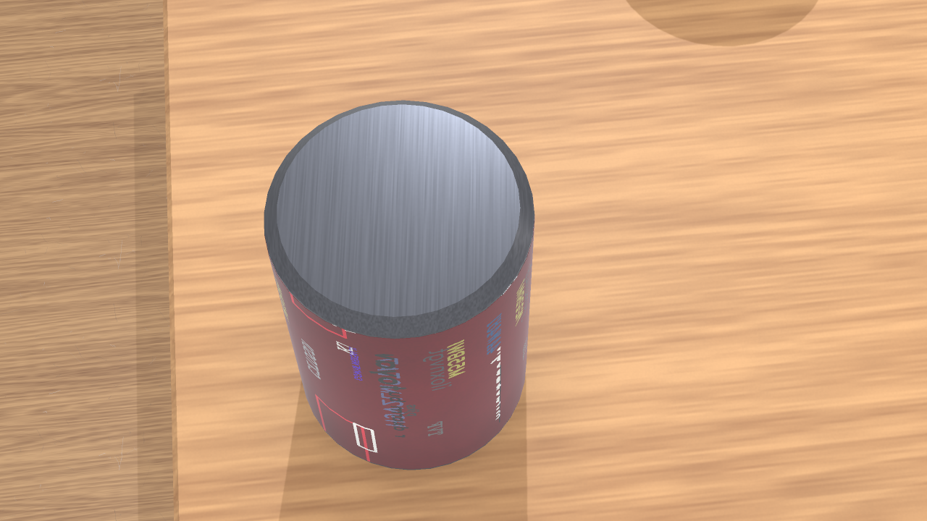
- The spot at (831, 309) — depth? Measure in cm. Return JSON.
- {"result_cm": 53}
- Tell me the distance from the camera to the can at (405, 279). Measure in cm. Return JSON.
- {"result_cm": 41}
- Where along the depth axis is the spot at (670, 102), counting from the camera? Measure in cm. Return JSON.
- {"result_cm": 57}
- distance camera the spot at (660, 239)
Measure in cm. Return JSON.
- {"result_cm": 54}
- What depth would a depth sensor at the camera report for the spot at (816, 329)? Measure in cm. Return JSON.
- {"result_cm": 53}
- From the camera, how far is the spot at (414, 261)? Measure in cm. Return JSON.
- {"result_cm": 42}
